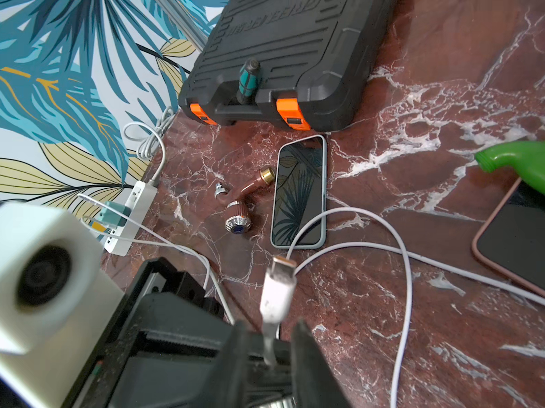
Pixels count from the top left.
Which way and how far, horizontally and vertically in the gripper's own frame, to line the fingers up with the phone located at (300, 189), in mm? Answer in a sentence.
In gripper coordinates, pointing the fingers straight at the phone located at (300, 189) calls for a shift of 40 mm to the right and 38 mm down.

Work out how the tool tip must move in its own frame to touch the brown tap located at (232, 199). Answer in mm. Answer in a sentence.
The TCP reaches the brown tap located at (232, 199) after a tool-frame translation of 60 mm to the left, 69 mm down and 258 mm forward.

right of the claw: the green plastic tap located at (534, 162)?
Yes.

